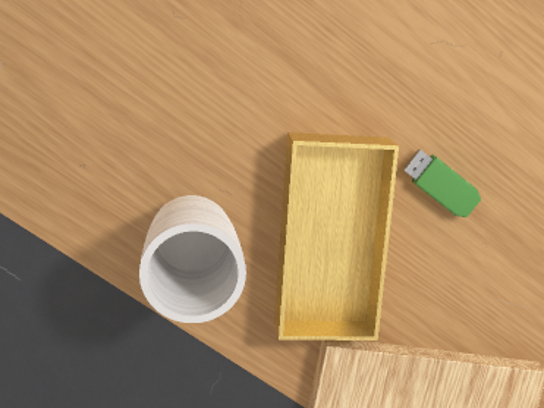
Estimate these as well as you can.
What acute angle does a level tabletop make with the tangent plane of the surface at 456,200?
around 0°
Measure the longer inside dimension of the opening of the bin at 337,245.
around 104 mm
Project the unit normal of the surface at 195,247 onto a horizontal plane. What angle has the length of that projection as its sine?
around 0°
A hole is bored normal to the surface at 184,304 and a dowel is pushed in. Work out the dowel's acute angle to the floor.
around 1°
